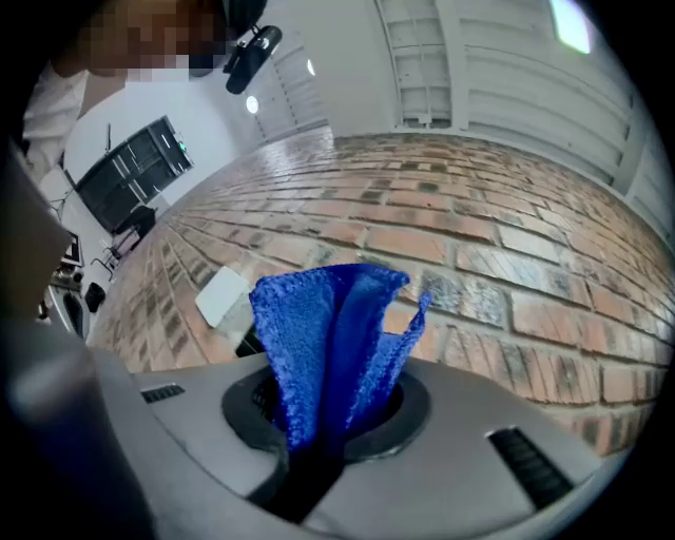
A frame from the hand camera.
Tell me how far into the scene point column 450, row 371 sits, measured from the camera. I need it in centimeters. 6.3cm
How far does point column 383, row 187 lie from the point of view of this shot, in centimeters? 31.6cm
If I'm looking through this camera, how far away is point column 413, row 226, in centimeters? 22.1cm
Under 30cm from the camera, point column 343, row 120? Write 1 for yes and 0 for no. 0
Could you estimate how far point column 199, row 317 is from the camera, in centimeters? 21.2cm
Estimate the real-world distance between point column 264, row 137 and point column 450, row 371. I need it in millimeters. 5138mm
